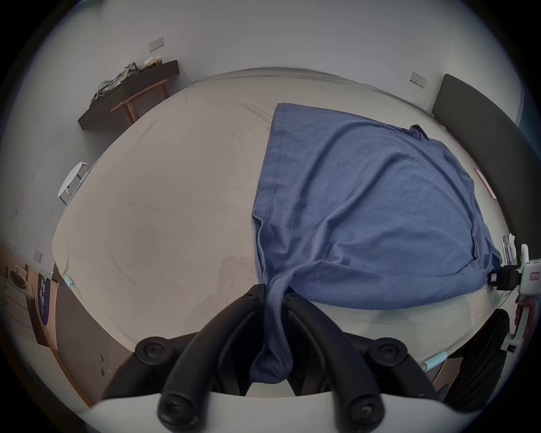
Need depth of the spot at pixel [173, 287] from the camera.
Depth: 147 millimeters.
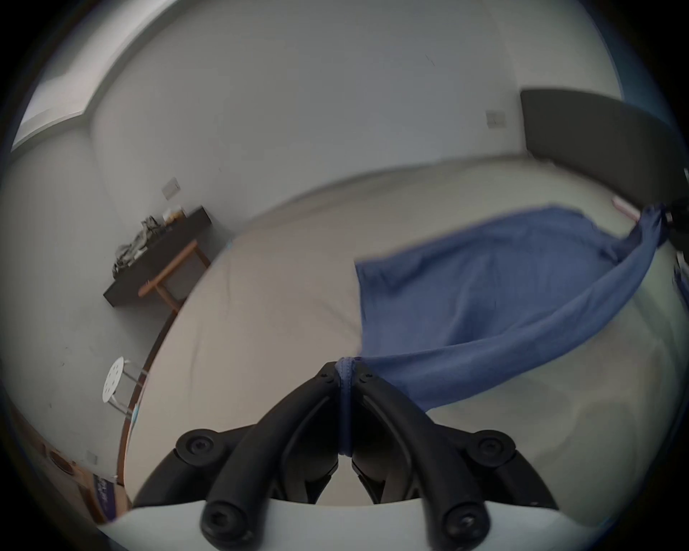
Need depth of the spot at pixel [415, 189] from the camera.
Depth: 739 millimeters.
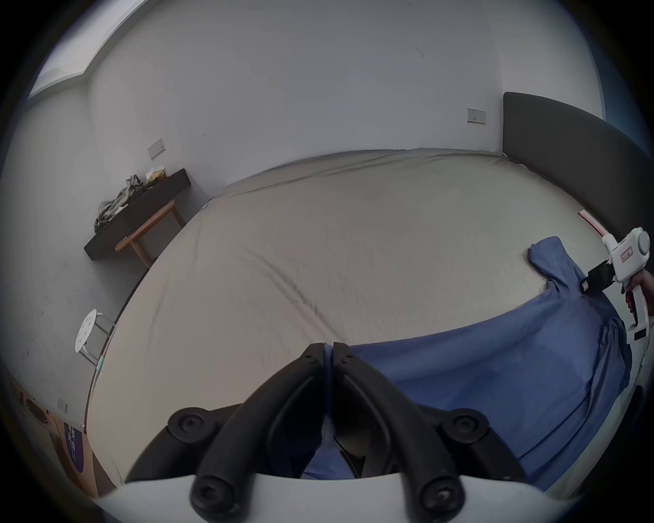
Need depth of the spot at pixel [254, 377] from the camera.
Depth: 225 millimeters.
